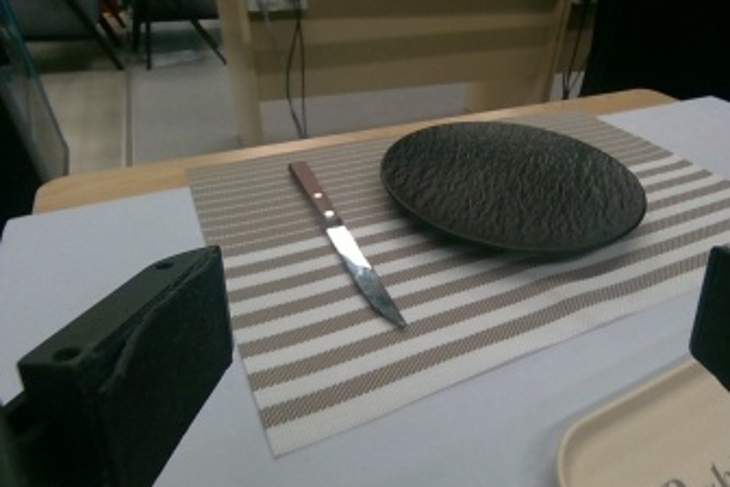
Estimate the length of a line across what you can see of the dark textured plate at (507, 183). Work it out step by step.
Physical span ≈ 20.3 cm
Opposite edges: (383, 161), (645, 213)
Apparent span = √((645 - 383)² + (213 - 161)²) = 267 px
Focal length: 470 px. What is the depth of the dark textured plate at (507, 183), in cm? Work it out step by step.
Depth = focal length × physical span / apparent span = 470 × 20.3 / 267 = 35.7 cm
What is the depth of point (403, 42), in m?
1.616
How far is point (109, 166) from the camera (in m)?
1.827
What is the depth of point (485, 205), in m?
0.365
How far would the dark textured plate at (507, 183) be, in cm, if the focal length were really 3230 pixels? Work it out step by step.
Depth = focal length × physical span / apparent span = 3230 × 20.3 / 267 = 245.6 cm
